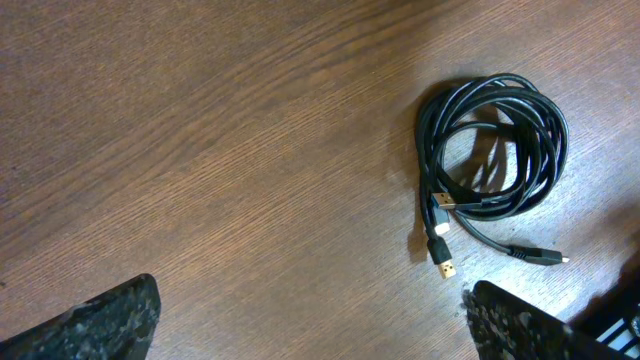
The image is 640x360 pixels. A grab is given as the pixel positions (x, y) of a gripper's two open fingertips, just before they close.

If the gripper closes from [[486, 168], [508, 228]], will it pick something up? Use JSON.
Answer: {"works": true}

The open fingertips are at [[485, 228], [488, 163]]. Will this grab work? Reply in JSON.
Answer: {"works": true}

